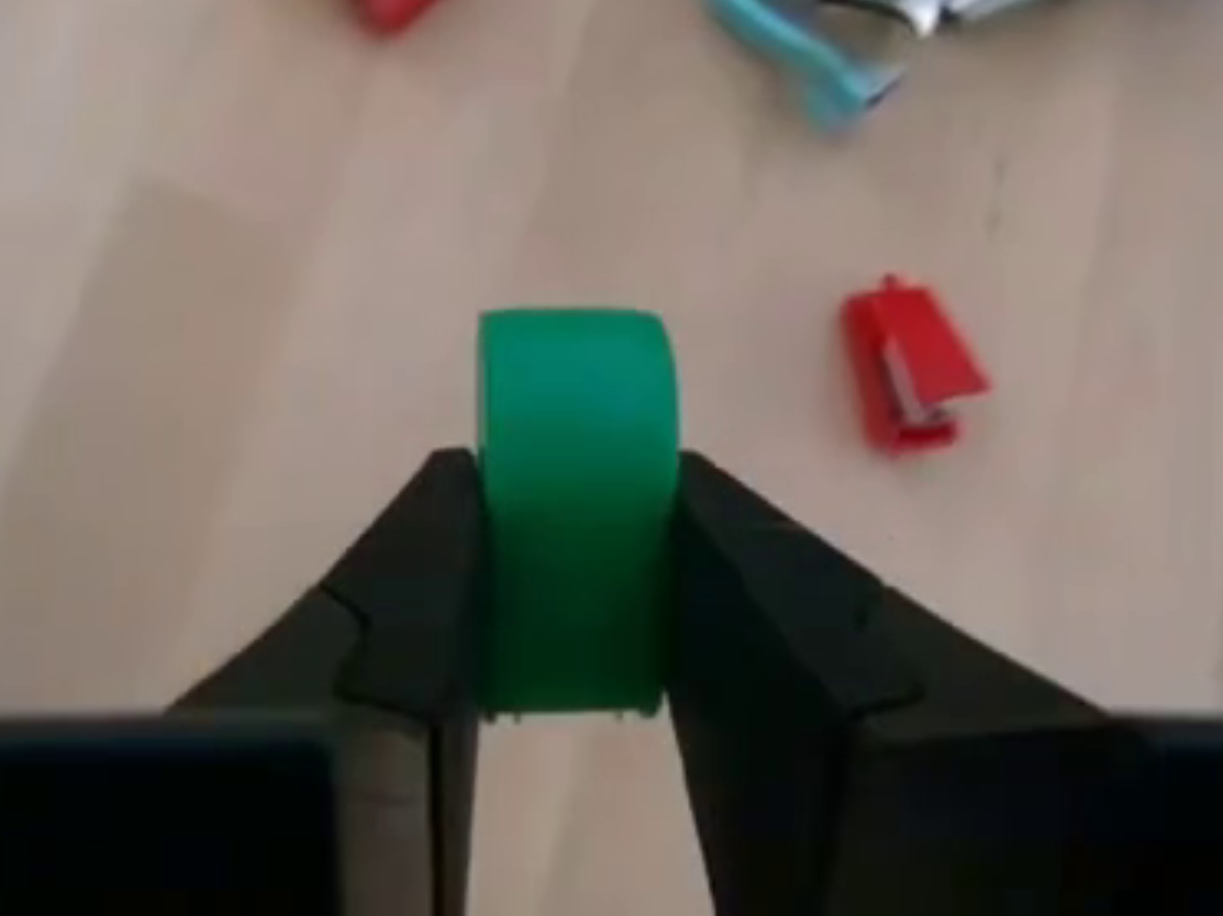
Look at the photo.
(1) width of the green tape roll at <578, 367>?
Solution: 0.016 m
(2) Looking at this picture, how long is the green tape roll at <578, 367>?
Solution: 0.035 m
